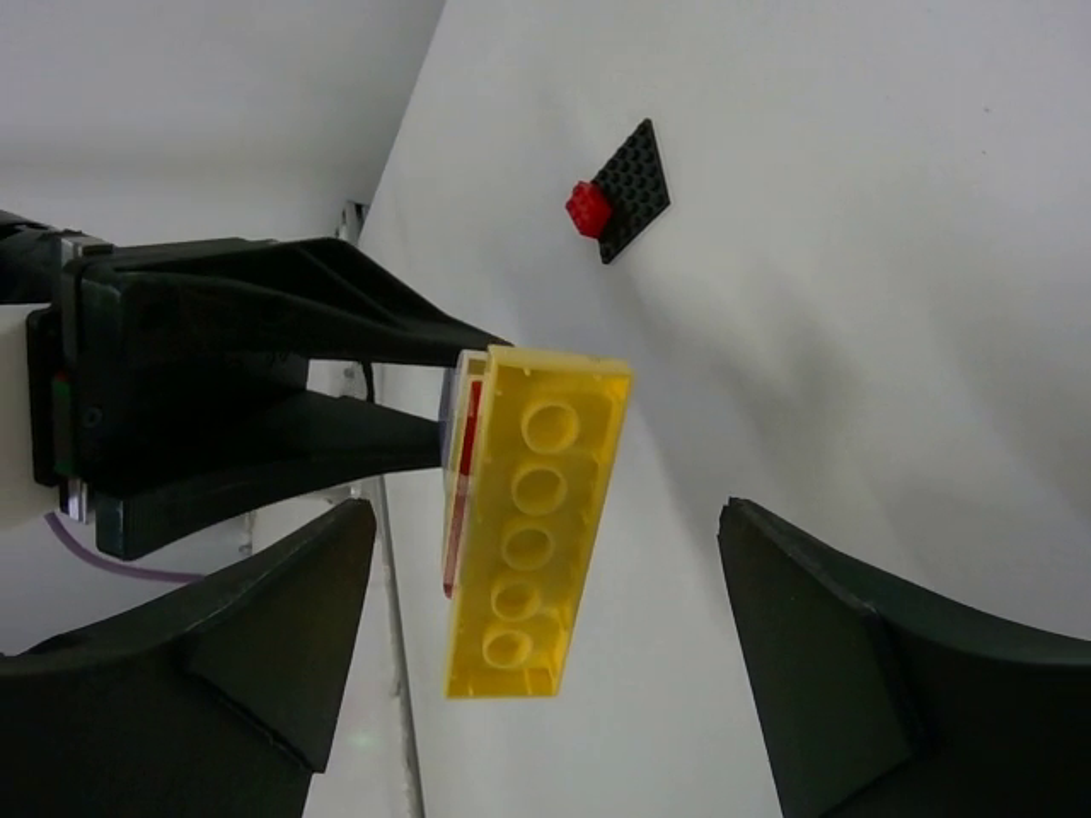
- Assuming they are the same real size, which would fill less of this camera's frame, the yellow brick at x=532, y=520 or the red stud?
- The red stud.
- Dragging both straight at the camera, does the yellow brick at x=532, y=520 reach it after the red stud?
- No.
